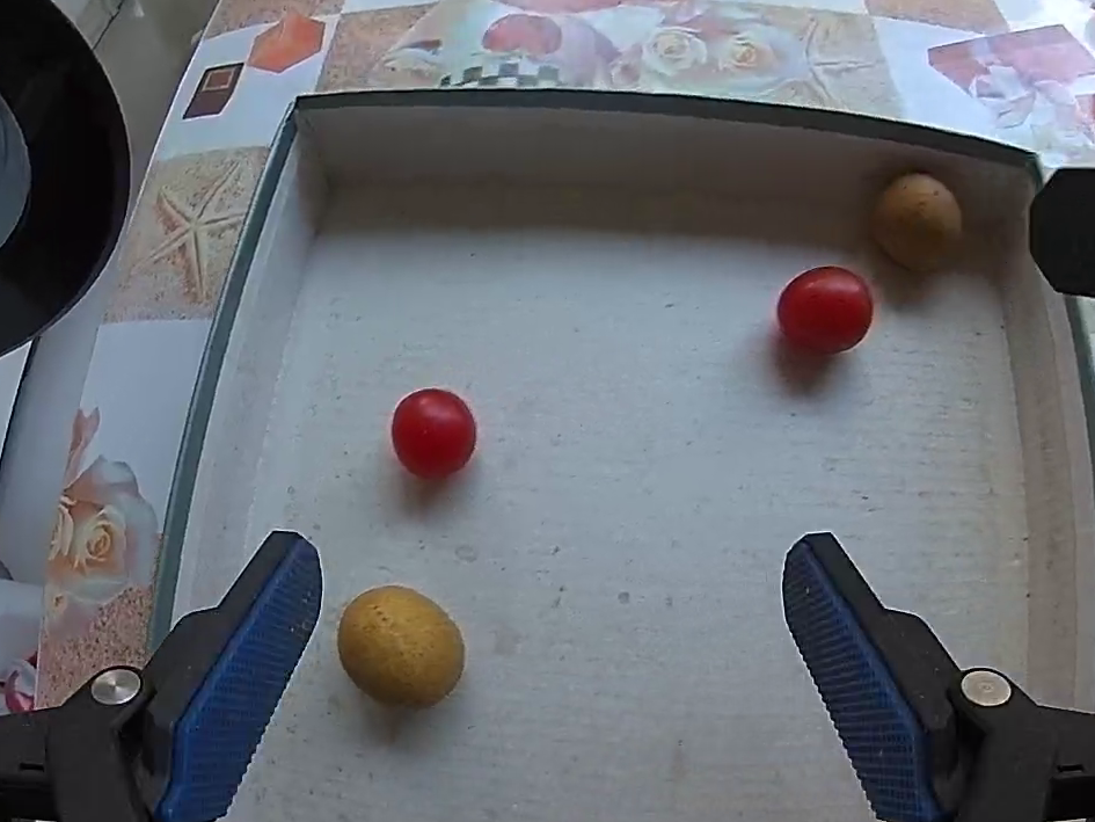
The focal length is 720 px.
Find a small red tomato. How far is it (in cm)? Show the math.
Position in the image: (823, 313)
Edges: (825, 267), (825, 353)
Size in pixels = 353 - 267 = 86 px
Real size ≈ 2.1 cm
Distance from the camera = focal length · real size / size in pixels = 720 · 2.1 / 86 = 17.6 cm
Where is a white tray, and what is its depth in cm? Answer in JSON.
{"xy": [630, 815], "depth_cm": 13.4}
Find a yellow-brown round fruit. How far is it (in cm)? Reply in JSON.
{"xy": [399, 642], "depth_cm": 13.1}
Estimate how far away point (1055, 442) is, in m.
0.147
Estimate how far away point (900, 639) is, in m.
0.080
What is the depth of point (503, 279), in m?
0.189
